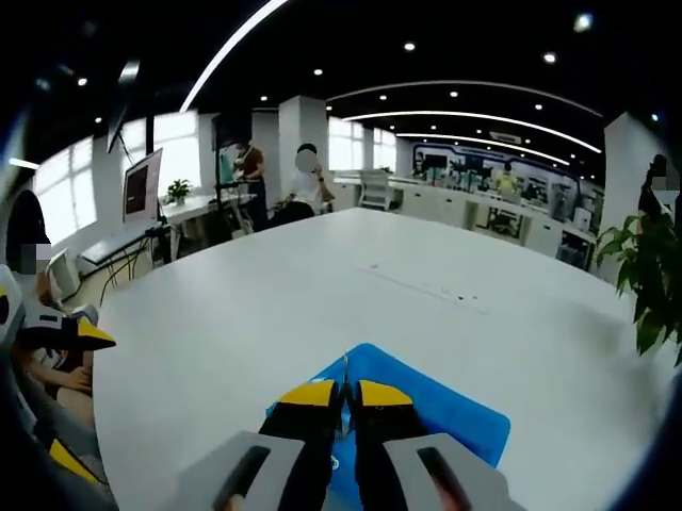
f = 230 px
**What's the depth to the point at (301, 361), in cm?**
26.3 centimeters

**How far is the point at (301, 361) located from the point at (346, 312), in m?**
0.119 meters

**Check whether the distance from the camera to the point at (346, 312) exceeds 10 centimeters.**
yes

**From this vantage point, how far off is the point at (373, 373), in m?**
0.213 meters

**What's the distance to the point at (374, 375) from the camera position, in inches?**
8.4 inches

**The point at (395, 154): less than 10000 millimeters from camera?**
yes

